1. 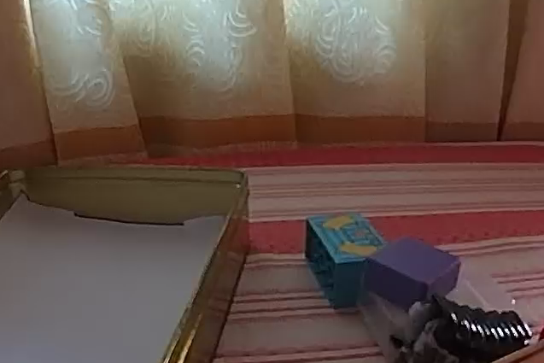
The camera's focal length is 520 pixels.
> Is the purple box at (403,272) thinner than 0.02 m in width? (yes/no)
no
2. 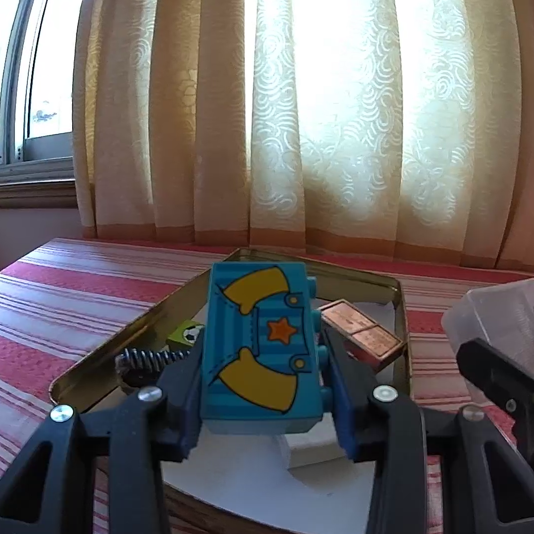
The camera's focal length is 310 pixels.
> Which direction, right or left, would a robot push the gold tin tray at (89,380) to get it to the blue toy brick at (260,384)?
right
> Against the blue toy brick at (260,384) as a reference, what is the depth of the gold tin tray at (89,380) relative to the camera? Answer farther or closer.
farther
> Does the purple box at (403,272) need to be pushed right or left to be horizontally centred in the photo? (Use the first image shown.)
left
